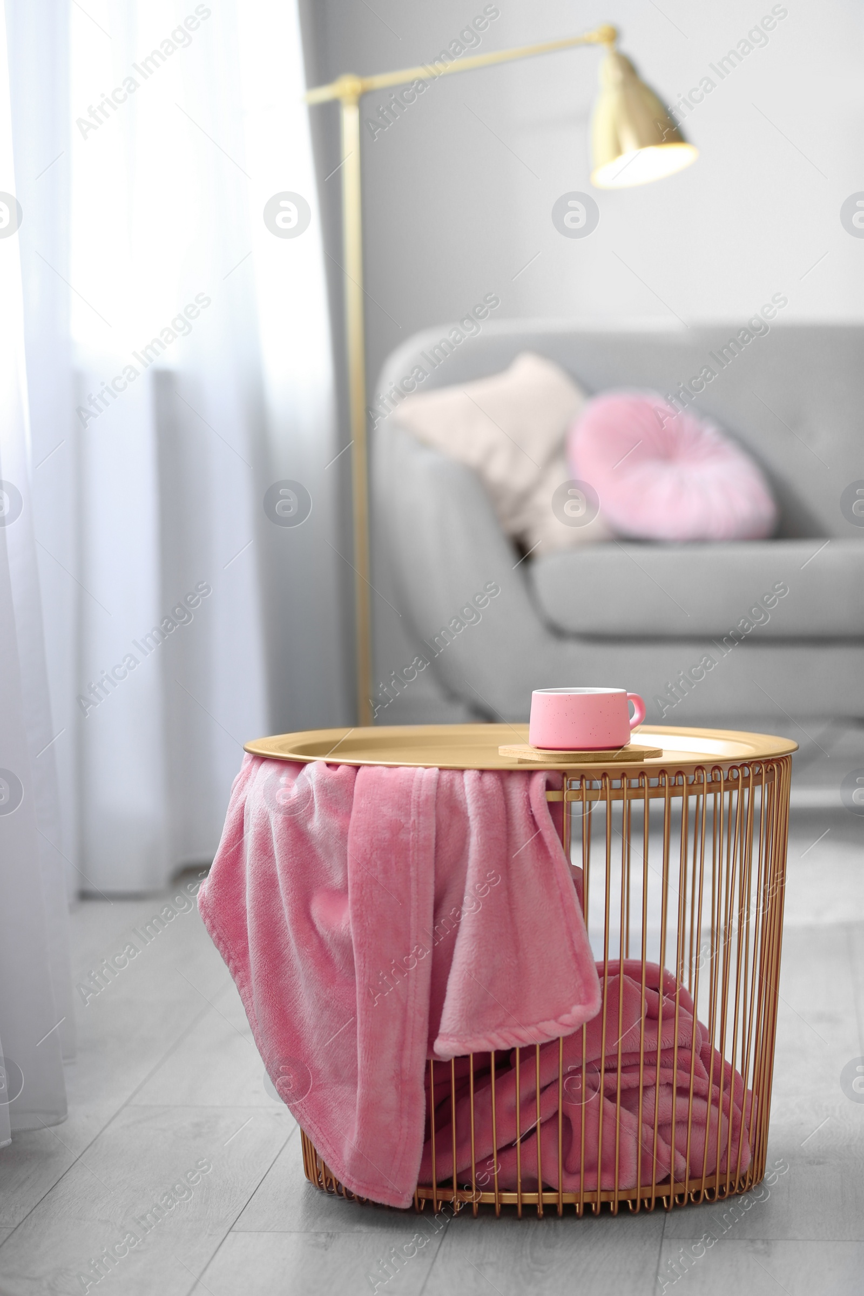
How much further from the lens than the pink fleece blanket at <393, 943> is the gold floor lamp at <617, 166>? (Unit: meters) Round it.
1.4m
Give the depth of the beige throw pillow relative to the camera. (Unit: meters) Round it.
3.2m
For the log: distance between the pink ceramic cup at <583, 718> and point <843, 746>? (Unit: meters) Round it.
1.9m
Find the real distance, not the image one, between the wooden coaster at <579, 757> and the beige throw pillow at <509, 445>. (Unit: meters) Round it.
1.7m
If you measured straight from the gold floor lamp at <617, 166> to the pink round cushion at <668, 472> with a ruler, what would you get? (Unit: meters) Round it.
0.5m
